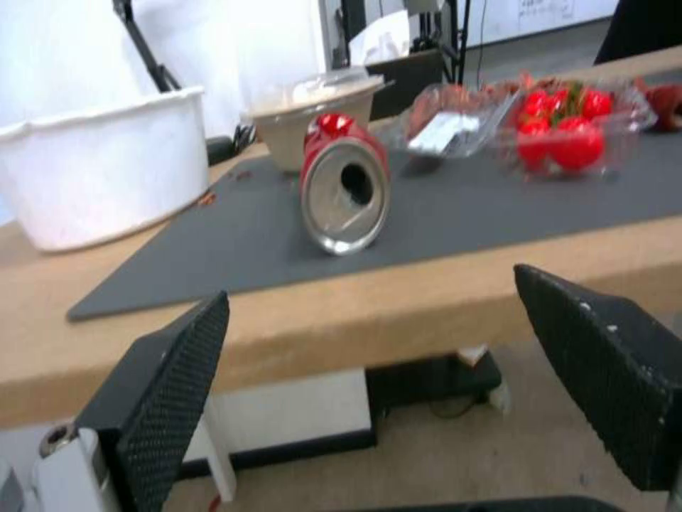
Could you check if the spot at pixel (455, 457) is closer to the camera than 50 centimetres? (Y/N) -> N
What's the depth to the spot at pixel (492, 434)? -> 103 centimetres
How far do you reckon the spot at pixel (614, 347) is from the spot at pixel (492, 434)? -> 110 centimetres
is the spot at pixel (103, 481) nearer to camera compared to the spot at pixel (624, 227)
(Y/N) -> Y
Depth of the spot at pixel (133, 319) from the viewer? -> 21 centimetres
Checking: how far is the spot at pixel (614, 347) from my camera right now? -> 7 centimetres
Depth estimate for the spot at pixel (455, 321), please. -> 16 centimetres
